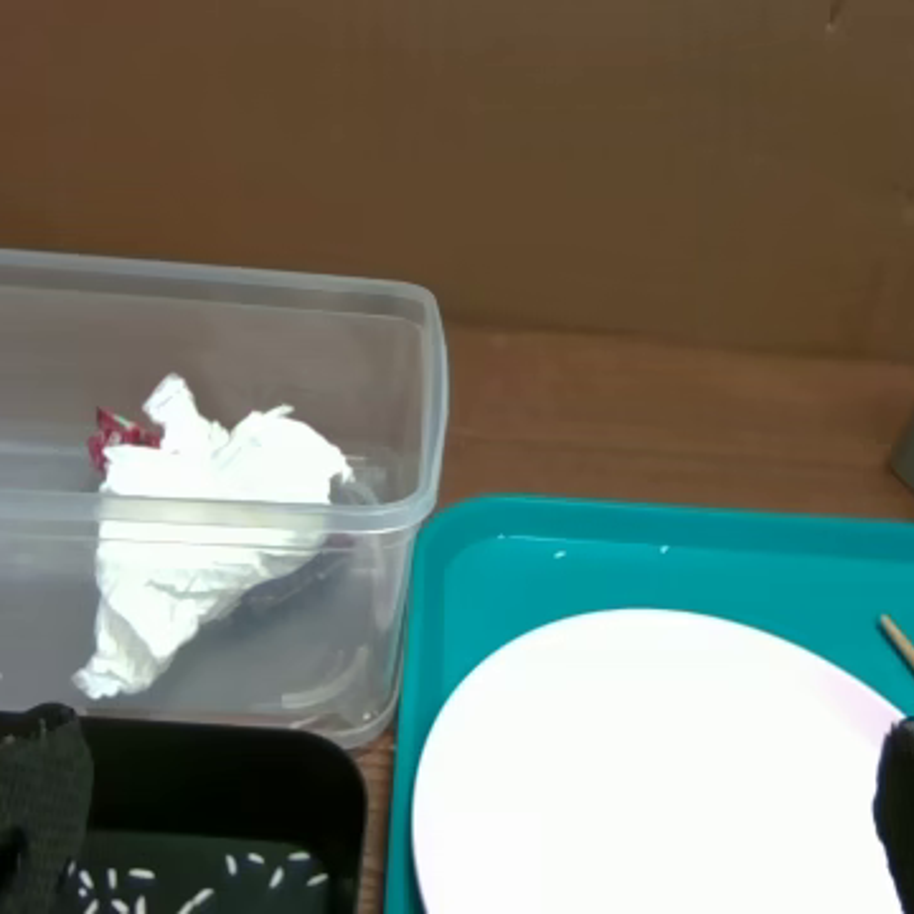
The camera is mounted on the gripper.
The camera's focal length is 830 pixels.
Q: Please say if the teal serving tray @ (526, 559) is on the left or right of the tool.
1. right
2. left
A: 1
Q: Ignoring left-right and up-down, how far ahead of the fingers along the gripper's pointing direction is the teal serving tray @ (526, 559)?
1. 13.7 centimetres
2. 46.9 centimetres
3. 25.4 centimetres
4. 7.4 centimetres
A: 3
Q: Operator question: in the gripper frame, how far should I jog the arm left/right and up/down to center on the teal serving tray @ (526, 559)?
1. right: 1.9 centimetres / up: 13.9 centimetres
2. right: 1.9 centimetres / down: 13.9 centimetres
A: 2
